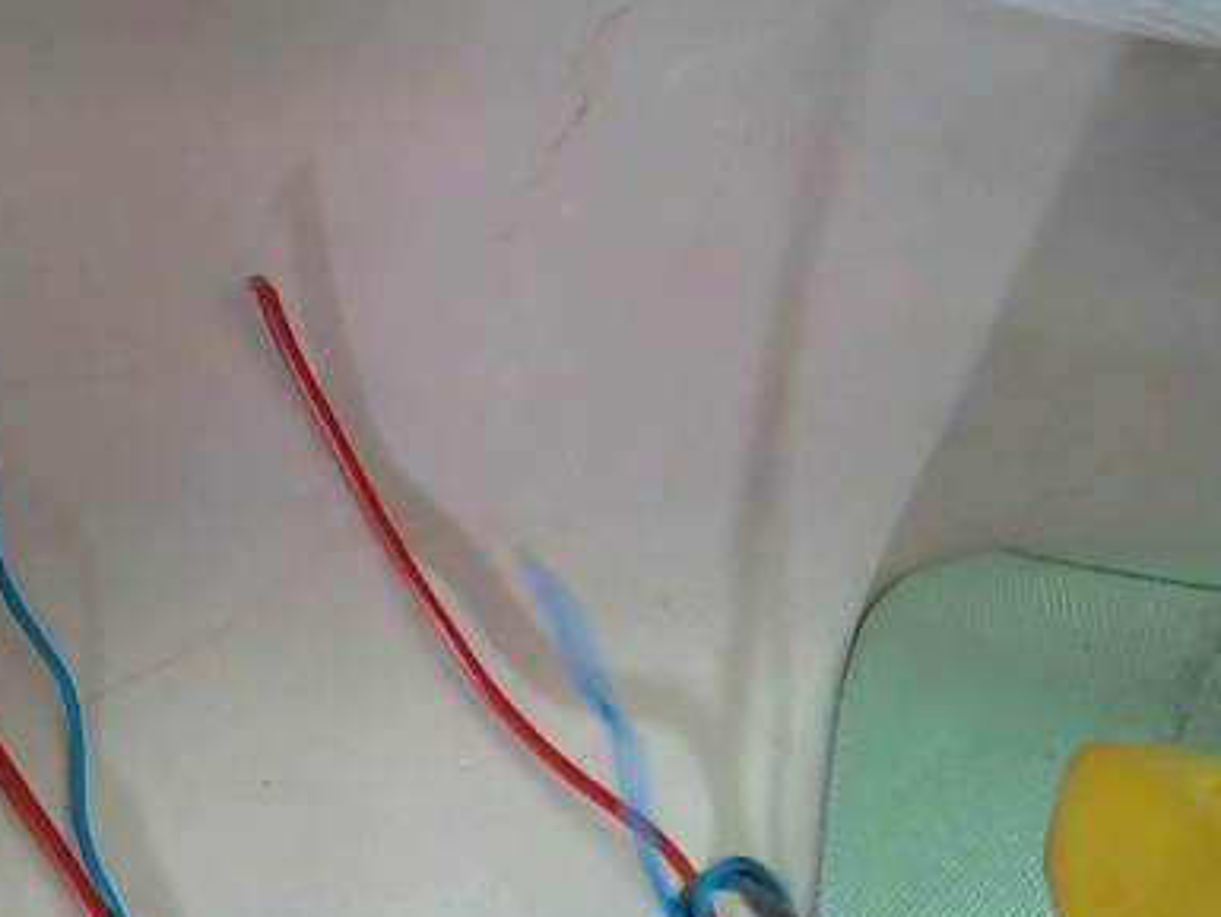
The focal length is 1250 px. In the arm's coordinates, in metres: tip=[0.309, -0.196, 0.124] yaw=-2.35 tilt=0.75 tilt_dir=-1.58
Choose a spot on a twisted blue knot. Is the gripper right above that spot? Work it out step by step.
Twisted blue knot: pixel (686, 912)
Going straight down, the gripper lands at: (58, 617)
Gap right in the image ≈ 0.121 m
Gap up in the image ≈ -0.070 m
Image right, in the arm's axes = (cos(yaw), sin(yaw)) = (cos(-2.35), sin(-2.35)) = (-0.703, -0.711)
Image up, in the arm's axes = (-sin(yaw), cos(yaw)) = (0.711, -0.703)
Move = gap right × image right + gap up × image up = 0.121 × (-0.703, -0.711) + (-0.070) × (0.711, -0.703) = (-0.135, -0.037) m
New position = tip + move = (0.309, -0.196) + (-0.135, -0.037) = (0.174, -0.233) m
Distance to move = √((-0.135)² + (-0.037)²) = 0.140 m
Lined up (within 0.02 m)? 0.140 ≥ 0.02, so no
